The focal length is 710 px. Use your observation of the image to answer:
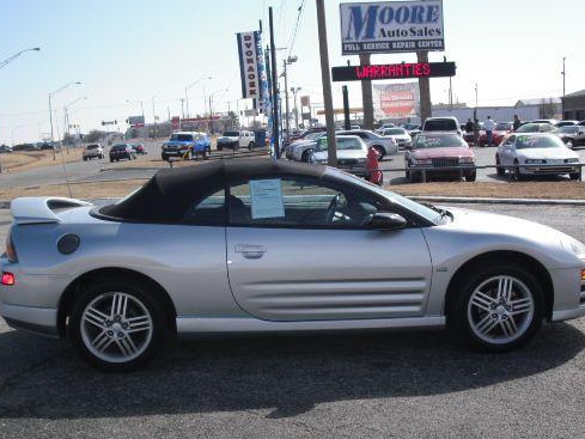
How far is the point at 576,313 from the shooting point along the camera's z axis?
17.3 feet

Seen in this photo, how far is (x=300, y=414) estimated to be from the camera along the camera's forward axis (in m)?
4.20

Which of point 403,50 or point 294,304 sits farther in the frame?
point 403,50

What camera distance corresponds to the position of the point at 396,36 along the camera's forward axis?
46135 millimetres

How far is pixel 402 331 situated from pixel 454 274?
0.58 m

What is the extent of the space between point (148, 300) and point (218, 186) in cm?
98

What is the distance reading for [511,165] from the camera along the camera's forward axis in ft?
68.0

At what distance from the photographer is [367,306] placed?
5.06 meters

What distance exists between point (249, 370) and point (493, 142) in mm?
45780

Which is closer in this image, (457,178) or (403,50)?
(457,178)

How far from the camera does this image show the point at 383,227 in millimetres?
5046

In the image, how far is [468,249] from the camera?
5.09 m

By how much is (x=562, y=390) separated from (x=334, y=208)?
1.96 m

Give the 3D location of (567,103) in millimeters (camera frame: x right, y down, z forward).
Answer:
(27332, -11520, 71763)

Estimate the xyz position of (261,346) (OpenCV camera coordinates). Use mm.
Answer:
(-245, 998, 5595)

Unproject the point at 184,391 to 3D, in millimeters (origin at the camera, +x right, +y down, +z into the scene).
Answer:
(-705, 1127, 4637)

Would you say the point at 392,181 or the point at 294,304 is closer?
the point at 294,304

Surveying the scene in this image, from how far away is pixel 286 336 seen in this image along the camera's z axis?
5.14m

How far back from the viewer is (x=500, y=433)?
12.6 ft

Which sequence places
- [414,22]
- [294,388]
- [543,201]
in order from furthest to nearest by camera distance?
[414,22] → [543,201] → [294,388]

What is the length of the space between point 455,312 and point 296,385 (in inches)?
50.9

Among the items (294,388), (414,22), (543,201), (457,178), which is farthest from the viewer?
(414,22)

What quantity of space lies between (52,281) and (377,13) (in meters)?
43.4
